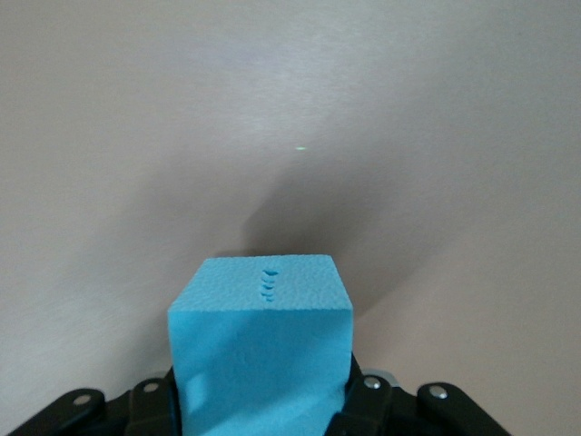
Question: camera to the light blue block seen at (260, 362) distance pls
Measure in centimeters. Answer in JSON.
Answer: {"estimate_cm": 11.4}

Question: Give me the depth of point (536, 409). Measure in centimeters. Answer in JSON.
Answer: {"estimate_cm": 21.8}

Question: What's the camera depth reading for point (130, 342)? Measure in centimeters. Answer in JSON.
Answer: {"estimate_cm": 19.7}

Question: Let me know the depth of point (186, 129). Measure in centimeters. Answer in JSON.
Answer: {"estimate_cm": 17.8}

